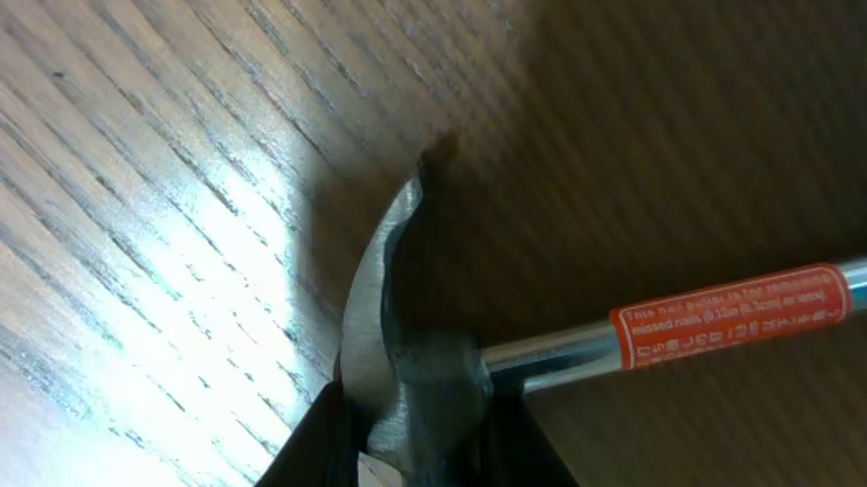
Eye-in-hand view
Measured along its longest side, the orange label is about 3.8 cm.
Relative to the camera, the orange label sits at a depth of 8.3 cm.
